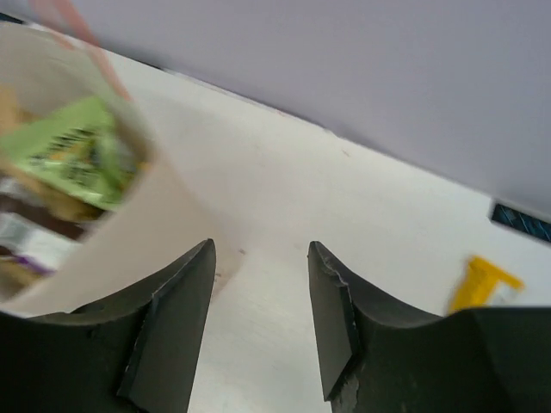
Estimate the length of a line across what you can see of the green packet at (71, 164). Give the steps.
Physical size ~ 6.9 cm
Edge pixels: (49, 116), (90, 204)
Size in pixels = sqrt((90 - 49)**2 + (204 - 116)**2) = 97 px
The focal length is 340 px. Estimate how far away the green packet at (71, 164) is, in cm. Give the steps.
Depth = focal length * physical size / size in pixels = 340 * 6.9 / 97 = 24.2 cm
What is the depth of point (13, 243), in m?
0.23
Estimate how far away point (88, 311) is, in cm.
7.2
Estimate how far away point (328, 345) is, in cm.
9.5
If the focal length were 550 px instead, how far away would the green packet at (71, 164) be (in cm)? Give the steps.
Depth = focal length * physical size / size in pixels = 550 * 6.9 / 97 = 39.1 cm
